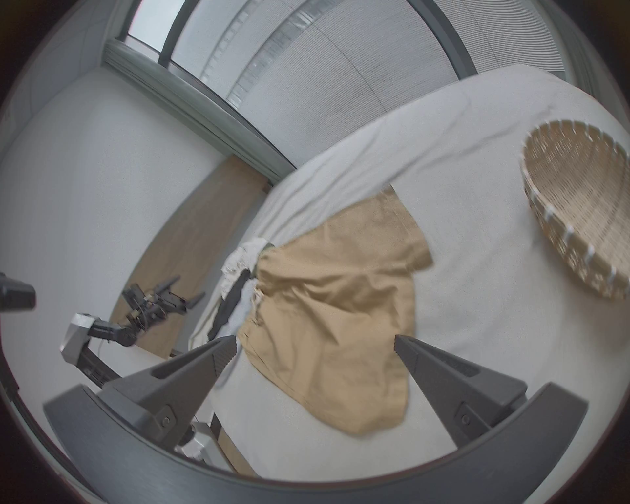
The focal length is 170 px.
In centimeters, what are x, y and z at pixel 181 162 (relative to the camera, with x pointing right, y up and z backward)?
(-96.5, 65.2, -95.8)

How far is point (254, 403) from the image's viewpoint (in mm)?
290

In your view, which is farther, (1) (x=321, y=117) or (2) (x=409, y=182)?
(1) (x=321, y=117)

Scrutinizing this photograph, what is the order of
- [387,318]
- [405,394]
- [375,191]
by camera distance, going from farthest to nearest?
[375,191] > [387,318] > [405,394]

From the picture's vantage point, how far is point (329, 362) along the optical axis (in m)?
0.232

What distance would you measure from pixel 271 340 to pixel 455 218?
448mm

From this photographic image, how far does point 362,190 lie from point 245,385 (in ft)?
1.974

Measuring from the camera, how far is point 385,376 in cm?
18.0

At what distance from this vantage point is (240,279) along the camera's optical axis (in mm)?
643

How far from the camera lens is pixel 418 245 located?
23.4cm

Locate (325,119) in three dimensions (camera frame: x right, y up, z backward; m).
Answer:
(0.081, 0.918, -0.998)

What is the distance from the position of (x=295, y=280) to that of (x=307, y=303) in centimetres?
8.9

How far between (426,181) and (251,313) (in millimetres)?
569

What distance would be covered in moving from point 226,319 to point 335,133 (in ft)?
4.214

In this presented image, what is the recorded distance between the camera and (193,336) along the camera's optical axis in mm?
728

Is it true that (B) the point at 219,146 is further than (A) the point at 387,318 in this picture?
Yes

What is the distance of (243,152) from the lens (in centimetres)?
117.8

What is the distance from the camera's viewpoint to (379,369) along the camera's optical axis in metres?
0.188

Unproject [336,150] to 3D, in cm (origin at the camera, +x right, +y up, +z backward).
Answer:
(13.1, 58.7, -88.9)

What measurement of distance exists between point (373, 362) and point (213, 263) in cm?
107.0

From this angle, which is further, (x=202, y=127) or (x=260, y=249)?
(x=202, y=127)

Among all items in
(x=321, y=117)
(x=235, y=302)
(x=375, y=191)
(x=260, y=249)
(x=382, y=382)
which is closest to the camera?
(x=382, y=382)

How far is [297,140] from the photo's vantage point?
118.2 cm
